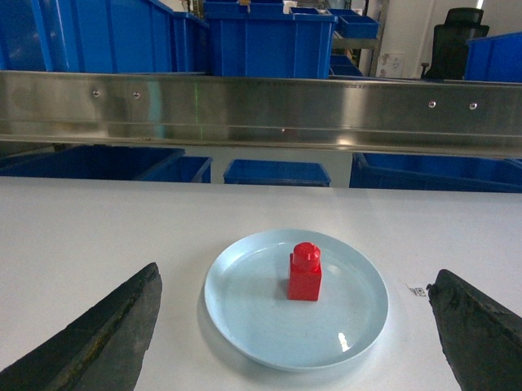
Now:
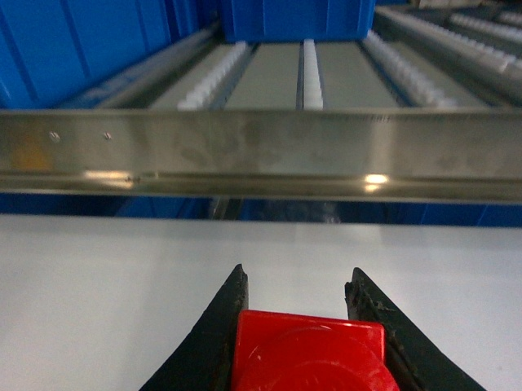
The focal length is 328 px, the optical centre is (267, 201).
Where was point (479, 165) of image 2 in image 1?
[392, 121]
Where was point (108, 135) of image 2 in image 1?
[138, 94]
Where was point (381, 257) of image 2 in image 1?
[334, 203]
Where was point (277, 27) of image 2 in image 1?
[256, 69]
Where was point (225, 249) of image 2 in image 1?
[214, 198]
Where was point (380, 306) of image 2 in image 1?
on the gripper
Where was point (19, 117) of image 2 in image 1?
[74, 78]
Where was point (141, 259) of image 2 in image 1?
[146, 203]
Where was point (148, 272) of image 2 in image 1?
[152, 209]
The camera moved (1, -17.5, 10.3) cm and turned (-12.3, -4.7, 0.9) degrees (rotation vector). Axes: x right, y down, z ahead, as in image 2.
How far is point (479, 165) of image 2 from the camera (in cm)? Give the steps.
Match in image 1: (392, 121)
Lens distortion: small
Corrected for the turn = (392, 121) rotated by (12.3, 4.7, -0.9) degrees = (434, 34)
Parallax in y = 34 − 165 = -131 px
Pixels from centre = 34 − 201 = -167 px
Depth = (focal length × move down − pixels from centre × move ahead) ÷ parallax = (328 × (-17.5) − (-167) × 10.3) ÷ (-131) = (-5740 − (-1720.1)) ÷ (-131) = -4019.9 ÷ (-131) = 30.7 cm
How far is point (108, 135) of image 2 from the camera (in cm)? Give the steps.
Match in image 1: (138, 94)
Lens distortion: small
Corrected for the turn = (138, 94) rotated by (12.3, 4.7, -0.9) degrees = (155, 16)
Parallax in y = 16 − 135 = -119 px
Pixels from centre = 16 − 201 = -185 px
Depth = (focal length × move down − pixels from centre × move ahead) ÷ parallax = (328 × (-17.5) − (-185) × 10.3) ÷ (-119) = (-5740 − (-1905.5)) ÷ (-119) = -3834.5 ÷ (-119) = 32.2 cm
